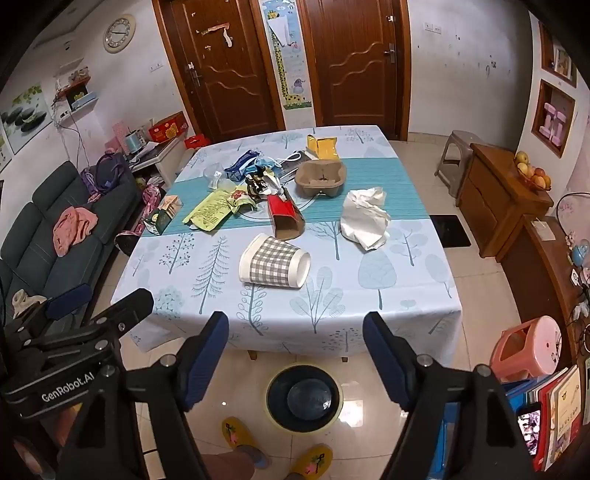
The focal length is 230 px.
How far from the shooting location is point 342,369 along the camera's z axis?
805 millimetres

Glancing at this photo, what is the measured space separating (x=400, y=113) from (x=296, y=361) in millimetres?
2229

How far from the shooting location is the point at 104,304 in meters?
1.171

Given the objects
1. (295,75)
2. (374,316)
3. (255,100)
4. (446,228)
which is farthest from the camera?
(255,100)

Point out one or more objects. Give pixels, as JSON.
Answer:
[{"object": "clock", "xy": [119, 33]}]

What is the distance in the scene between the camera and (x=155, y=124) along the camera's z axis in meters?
1.643

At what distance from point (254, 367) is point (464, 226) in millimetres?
1430

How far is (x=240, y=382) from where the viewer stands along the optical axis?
82.2cm

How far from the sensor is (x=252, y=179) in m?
0.441

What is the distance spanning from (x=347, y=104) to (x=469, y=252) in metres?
1.712

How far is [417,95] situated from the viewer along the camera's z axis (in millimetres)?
1476

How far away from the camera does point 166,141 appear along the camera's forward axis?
1.692 metres

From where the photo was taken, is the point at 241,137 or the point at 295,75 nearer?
the point at 295,75

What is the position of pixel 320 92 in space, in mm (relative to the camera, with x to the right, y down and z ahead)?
(231, -1498, 1692)

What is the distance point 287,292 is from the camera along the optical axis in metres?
0.321

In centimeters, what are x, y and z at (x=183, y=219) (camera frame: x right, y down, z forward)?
(-26.3, -8.2, 47.9)

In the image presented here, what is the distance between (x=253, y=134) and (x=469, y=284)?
2291 mm

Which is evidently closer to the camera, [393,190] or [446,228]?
[393,190]
